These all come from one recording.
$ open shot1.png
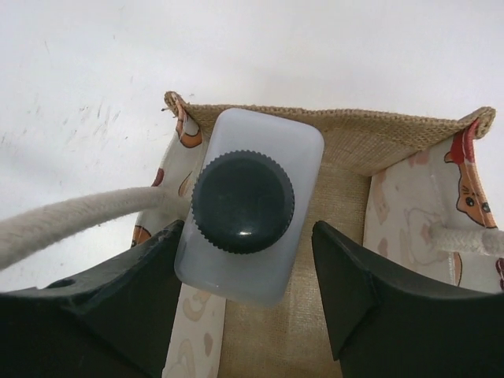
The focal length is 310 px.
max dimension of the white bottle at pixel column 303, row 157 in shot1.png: 3 in.
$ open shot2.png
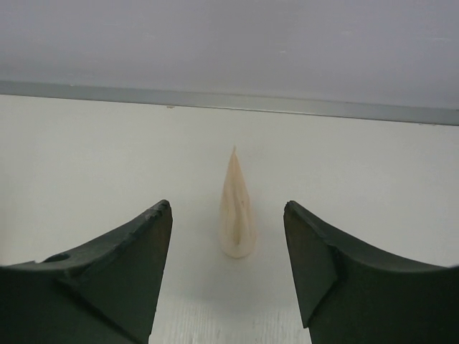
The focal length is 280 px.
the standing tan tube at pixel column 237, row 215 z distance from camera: 11 in.
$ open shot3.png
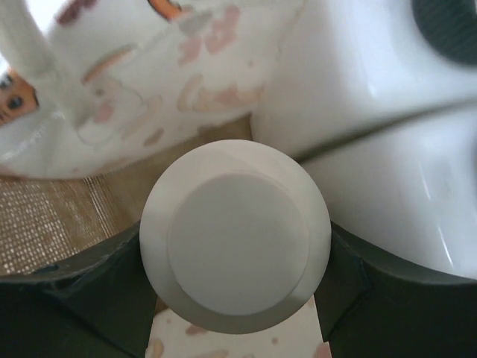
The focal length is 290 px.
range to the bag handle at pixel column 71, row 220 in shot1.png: 3 in.
